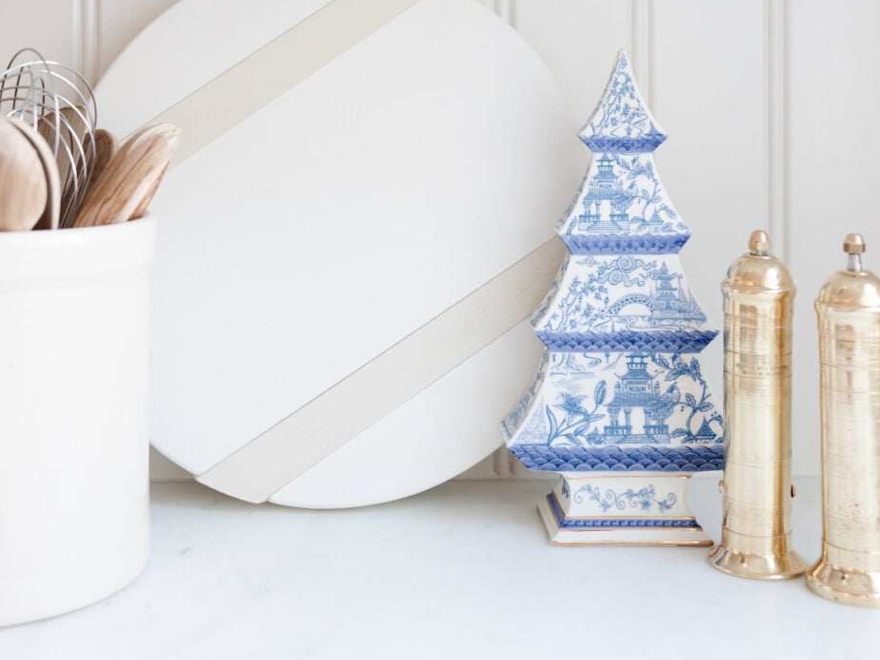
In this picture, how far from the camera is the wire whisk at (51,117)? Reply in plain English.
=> The wire whisk at (51,117) sits about 38.2 in away.
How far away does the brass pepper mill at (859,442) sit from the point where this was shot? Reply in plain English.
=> The brass pepper mill at (859,442) sits about 33.8 in away.
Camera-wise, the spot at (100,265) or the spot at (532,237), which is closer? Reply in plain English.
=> Pretty sure it's the spot at (100,265).
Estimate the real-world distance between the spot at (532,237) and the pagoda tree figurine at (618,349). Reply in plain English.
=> They're about 4.2 in apart.
